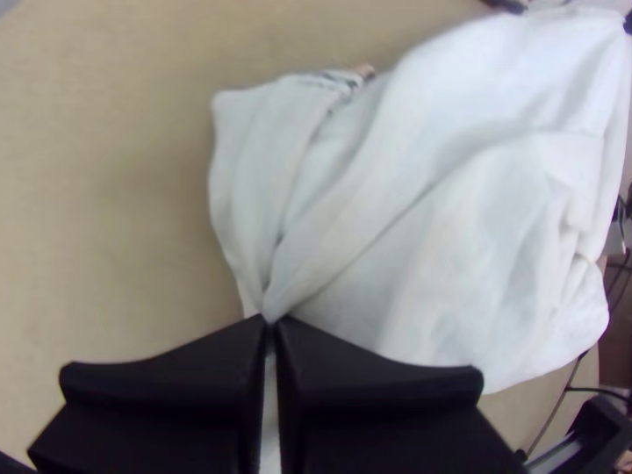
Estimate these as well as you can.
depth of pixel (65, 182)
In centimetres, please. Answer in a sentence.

Pixel (65, 182) appears at a camera distance of 13.2 centimetres.

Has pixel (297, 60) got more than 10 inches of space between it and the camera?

no

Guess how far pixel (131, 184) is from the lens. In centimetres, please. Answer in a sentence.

Along the camera's viewing axis, pixel (131, 184) is 14.6 centimetres out.

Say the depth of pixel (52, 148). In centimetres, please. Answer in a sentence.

From where the picture was taken, pixel (52, 148) is about 13.0 centimetres away.

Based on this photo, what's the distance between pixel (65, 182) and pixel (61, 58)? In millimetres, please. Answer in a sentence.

The direct distance between pixel (65, 182) and pixel (61, 58) works out to 110 millimetres.

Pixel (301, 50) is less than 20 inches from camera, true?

yes

